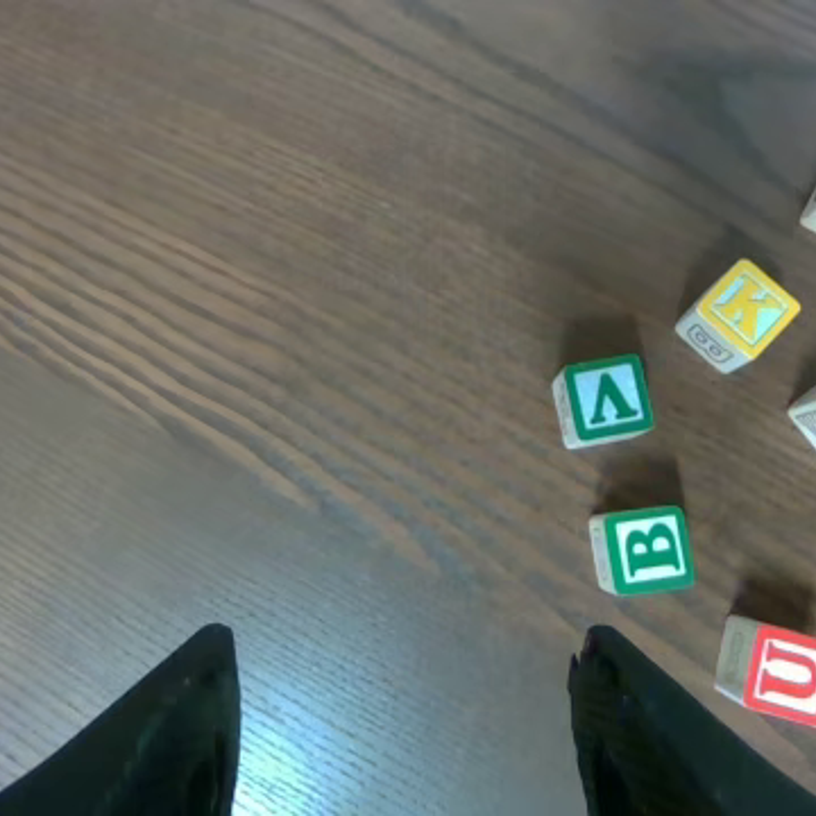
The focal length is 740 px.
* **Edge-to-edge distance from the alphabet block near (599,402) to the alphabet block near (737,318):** 2.9 cm
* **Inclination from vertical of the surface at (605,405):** 89 degrees
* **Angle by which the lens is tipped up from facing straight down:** 9 degrees
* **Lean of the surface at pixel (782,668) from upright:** 89 degrees
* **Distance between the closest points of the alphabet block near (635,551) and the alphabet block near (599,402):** 2.6 cm
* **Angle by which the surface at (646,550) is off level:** 1 degree
